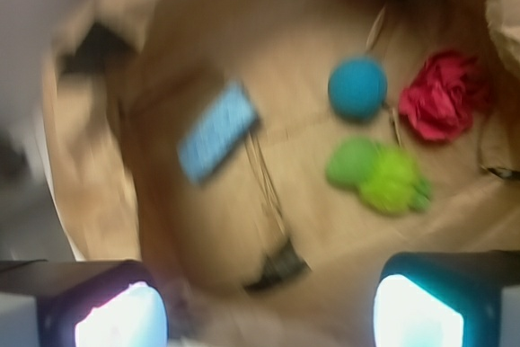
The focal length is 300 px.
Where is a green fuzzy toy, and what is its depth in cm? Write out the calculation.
Position in the image: (385, 175)
Opposite edges: (337, 149), (429, 202)
Span in the image = √((429 - 337)² + (202 - 149)²) = 106 px
Real span ≈ 7.3 cm
Distance = focal length · real span / span in the image = 300 · 7.3 / 106 = 20.7 cm
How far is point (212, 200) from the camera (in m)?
0.22
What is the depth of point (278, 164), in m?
0.23
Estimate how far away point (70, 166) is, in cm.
12.6
